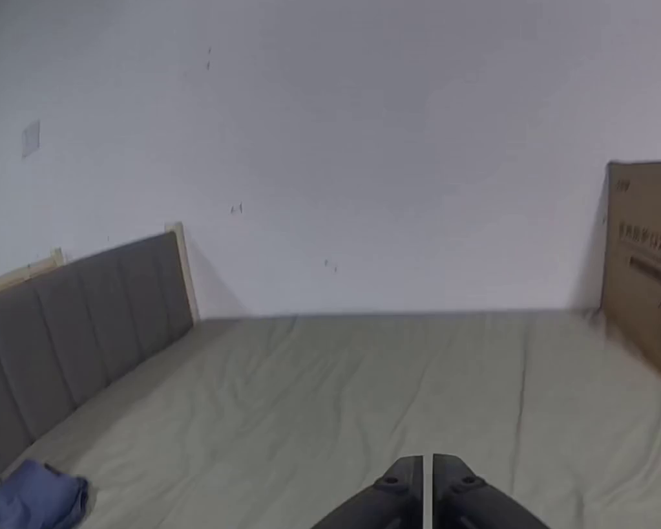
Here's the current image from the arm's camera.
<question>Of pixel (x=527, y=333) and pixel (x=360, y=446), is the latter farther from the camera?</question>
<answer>nope</answer>
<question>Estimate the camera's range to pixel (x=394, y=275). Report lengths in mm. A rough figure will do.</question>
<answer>1193</answer>
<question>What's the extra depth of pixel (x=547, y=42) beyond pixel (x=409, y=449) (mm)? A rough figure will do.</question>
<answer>348</answer>
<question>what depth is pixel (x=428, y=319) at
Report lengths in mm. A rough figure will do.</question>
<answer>1100</answer>
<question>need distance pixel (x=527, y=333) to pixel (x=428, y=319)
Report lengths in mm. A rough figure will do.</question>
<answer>314</answer>
